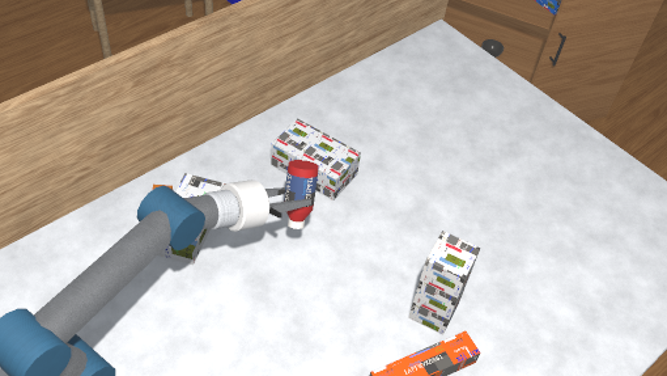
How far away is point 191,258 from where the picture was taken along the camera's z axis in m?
1.419

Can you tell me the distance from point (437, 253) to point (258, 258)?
37.4 cm

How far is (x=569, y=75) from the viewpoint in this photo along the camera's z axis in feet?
8.947

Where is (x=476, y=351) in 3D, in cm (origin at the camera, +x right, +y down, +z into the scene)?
(25.2, 28.7, 131.8)

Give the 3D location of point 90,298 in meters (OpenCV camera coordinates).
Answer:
(-0.321, 0.146, 1.005)

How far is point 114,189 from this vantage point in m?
1.536

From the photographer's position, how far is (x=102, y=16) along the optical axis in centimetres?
261.9

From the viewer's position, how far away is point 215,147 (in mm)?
1635

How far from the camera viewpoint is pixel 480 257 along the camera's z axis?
1.501 meters

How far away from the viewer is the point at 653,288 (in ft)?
4.871

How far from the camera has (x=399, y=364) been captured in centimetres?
129.0

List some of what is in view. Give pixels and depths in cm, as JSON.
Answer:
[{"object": "box", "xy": [423, 367], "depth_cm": 129.0}, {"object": "bottle", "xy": [300, 189], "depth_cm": 133.0}]

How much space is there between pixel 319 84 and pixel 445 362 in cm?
76.8

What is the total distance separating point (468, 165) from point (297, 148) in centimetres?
38.8
